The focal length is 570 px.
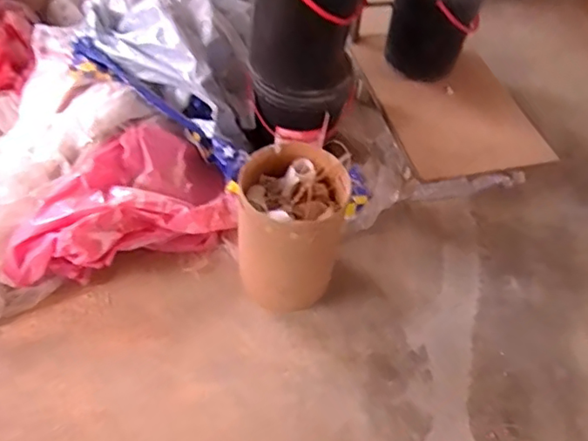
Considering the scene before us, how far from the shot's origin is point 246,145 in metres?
1.985

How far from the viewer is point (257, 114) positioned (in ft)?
6.234

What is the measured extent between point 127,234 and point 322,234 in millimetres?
603

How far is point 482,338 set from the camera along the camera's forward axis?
174.3cm

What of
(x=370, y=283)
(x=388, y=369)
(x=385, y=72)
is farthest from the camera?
(x=385, y=72)

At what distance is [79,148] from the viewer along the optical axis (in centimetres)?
180.4

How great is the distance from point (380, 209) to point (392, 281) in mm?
296

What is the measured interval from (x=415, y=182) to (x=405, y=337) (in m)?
0.666

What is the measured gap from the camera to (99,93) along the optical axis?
1.828 m

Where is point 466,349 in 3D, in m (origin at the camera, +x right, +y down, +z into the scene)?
(0.510, 0.383, 1.679)

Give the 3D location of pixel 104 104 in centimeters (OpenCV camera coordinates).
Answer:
(-60.5, -37.2, 181.2)

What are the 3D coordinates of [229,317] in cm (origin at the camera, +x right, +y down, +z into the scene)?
(-19.0, 28.6, 166.6)

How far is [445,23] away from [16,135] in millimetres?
1513

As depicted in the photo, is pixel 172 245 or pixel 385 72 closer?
pixel 172 245

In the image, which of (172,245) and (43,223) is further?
(172,245)

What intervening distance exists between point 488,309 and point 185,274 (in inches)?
38.16

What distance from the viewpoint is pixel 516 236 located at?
6.546 ft

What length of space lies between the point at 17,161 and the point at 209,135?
59.9cm

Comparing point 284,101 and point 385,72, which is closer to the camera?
point 284,101

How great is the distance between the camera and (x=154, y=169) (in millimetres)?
1829

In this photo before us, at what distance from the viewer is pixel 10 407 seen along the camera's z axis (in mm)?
1527

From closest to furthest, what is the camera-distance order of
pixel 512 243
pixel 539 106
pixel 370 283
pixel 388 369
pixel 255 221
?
pixel 255 221 < pixel 388 369 < pixel 370 283 < pixel 512 243 < pixel 539 106

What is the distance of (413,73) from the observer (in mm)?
2212
